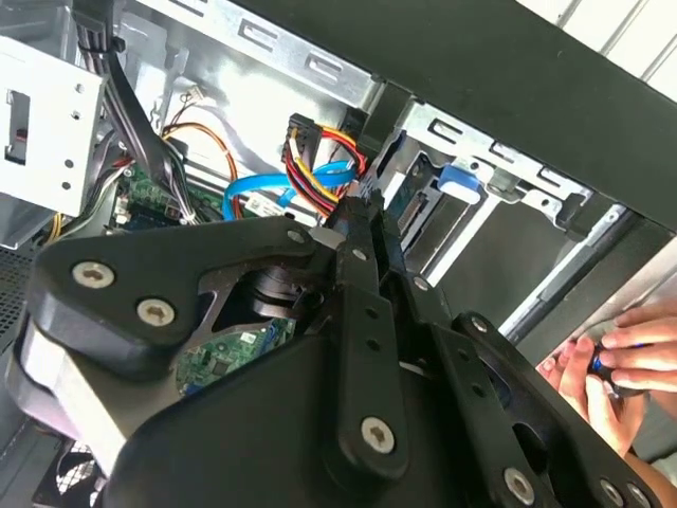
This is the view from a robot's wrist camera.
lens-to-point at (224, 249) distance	92 mm
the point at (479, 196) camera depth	165 mm
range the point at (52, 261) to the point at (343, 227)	87 mm
